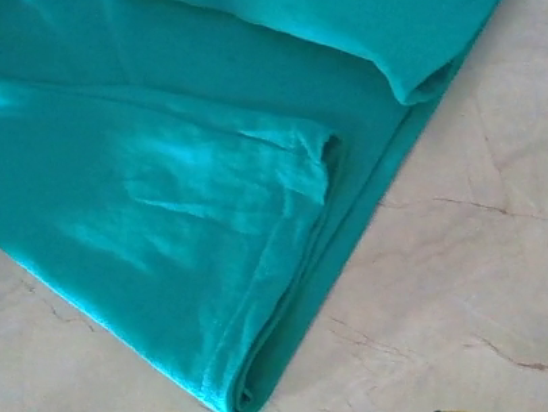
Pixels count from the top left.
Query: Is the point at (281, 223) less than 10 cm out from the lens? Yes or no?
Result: no
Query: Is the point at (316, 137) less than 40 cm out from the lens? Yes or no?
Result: yes
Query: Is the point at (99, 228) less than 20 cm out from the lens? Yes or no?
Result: no
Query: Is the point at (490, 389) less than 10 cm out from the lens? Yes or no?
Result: no
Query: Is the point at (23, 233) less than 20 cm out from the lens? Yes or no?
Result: no
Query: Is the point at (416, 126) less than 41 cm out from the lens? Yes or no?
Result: yes
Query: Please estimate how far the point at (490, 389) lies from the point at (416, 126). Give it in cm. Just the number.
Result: 10.0
